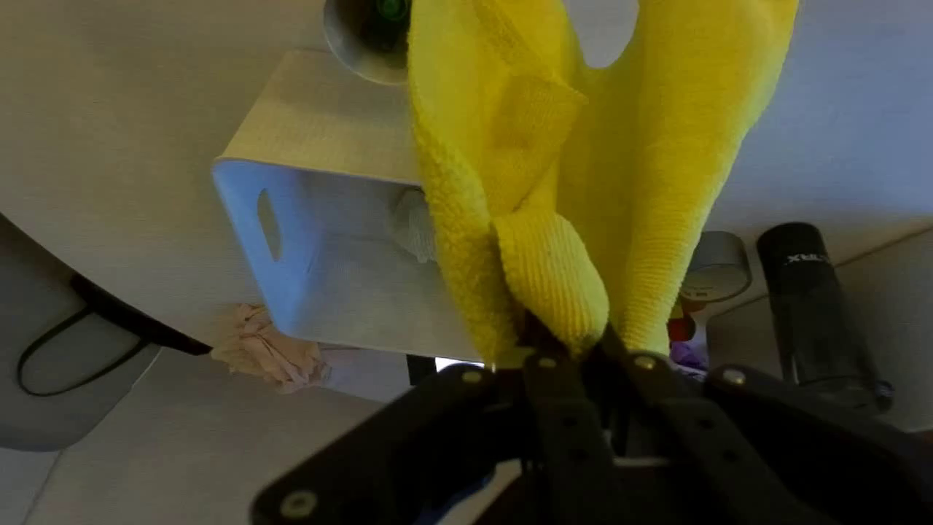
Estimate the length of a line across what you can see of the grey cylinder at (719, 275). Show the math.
Physical span ≈ 9.6 cm
Edges: (709, 303), (734, 235)
Apparent span = √((734 − 709)² + (303 − 235)²) = 72 px
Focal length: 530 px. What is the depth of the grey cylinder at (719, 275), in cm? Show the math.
Depth = focal length × physical span / apparent span = 530 × 9.6 / 72 = 70.7 cm
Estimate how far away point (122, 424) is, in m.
2.10
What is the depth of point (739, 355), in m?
0.70
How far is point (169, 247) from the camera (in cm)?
80.9
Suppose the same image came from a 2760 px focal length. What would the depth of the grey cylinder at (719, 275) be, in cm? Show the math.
Depth = focal length × physical span / apparent span = 2760 × 9.6 / 72 = 368.0 cm
